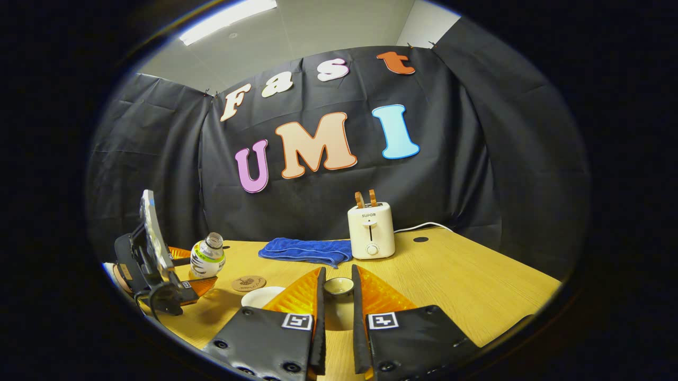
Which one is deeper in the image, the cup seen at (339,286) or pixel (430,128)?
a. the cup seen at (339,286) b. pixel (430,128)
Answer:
b
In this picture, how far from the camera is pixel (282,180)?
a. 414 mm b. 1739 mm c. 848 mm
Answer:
c
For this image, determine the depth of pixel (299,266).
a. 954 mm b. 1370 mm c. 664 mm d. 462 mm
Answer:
d
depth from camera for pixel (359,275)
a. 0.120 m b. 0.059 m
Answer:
a
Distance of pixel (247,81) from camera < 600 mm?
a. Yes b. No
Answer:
b
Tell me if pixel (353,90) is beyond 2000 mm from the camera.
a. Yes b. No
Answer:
b
